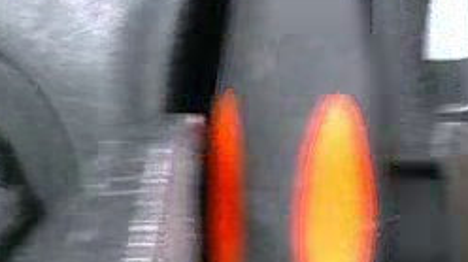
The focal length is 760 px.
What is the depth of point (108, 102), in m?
0.104
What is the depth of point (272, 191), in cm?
10.4
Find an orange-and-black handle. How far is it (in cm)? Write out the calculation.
Position in the image: (293, 198)
Endpoints: (222, 75), (371, 77)
Size in pixels = sqrt((371 - 222)**2 + (77 - 75)**2) = 149 px
Real size ~ 2.1 cm
Depth = focal length * real size / size in pixels = 760 * 2.1 / 149 = 10.7 cm
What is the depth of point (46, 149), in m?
0.108
